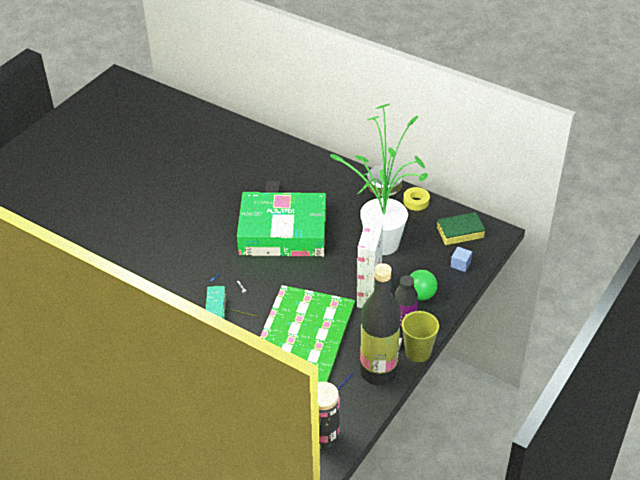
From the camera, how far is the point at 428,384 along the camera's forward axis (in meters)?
3.083

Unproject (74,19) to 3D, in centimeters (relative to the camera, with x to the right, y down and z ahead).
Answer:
(-107.0, -96.1, 452.0)

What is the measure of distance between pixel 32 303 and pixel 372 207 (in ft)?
2.590

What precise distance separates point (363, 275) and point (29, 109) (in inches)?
84.86

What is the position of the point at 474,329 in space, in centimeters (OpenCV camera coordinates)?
(44.9, 26.0, 301.7)

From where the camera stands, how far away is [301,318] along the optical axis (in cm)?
222.2

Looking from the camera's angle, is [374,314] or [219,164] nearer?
[374,314]

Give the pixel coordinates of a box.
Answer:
[282, 224]

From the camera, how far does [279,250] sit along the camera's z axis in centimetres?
236.5

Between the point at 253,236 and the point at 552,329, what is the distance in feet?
4.200

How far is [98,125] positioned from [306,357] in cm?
97.2

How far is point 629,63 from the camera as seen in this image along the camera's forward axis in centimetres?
423.2

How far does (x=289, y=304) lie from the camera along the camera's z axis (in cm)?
225.1

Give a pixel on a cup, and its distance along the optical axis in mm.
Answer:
[419, 335], 2171 mm

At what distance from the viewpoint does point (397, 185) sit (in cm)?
250.3

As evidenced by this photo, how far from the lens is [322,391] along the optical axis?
192.7 cm

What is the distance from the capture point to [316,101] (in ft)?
9.194

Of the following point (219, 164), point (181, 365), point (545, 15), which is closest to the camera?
point (181, 365)

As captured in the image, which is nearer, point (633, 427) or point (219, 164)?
point (219, 164)
